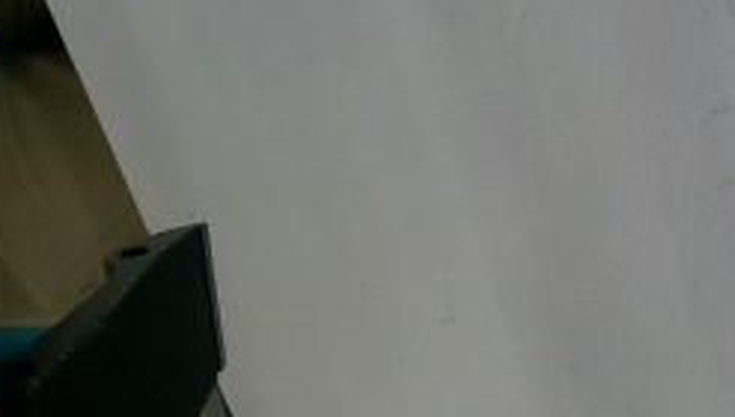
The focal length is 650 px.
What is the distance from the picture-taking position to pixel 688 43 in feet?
0.72

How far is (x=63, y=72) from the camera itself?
0.42 m

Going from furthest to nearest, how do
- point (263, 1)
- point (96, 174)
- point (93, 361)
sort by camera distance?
point (96, 174) > point (263, 1) > point (93, 361)

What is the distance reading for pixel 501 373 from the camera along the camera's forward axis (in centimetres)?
25.5

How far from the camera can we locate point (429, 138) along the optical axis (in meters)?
0.24

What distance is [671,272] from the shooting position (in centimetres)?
23.6

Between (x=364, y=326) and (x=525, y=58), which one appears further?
(x=364, y=326)

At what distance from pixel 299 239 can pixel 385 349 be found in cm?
5.6

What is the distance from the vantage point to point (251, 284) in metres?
0.27

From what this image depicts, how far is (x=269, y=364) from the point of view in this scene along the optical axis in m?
0.27

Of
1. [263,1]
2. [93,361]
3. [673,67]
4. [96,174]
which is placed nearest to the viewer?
[93,361]

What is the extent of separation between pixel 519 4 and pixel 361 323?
0.447ft

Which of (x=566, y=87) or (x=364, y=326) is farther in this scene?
(x=364, y=326)

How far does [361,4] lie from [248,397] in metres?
0.17

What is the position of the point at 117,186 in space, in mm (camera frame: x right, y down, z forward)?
(-143, -13, 393)

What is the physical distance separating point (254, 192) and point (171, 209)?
0.04 m

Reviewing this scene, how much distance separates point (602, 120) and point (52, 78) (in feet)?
1.11

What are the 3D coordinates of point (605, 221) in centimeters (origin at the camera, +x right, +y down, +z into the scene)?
(9.1, 0.5, 23.7)

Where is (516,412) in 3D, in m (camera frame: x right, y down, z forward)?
(0.061, 0.083, 0.257)

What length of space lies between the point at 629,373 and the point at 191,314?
0.20 meters

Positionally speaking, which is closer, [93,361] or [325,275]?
[93,361]

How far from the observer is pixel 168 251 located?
0.09 meters

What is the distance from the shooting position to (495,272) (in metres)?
0.25
